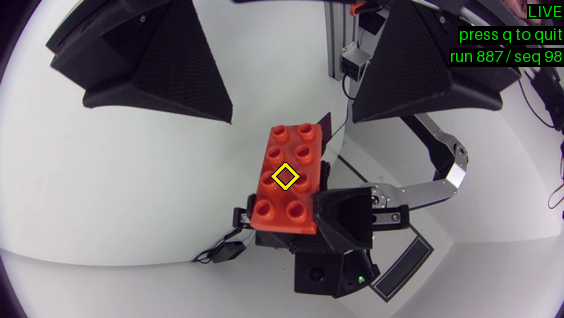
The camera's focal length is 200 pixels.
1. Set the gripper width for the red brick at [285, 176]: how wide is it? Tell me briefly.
About 3.0 cm.
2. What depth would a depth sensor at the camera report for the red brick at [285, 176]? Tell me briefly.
10.5 cm.
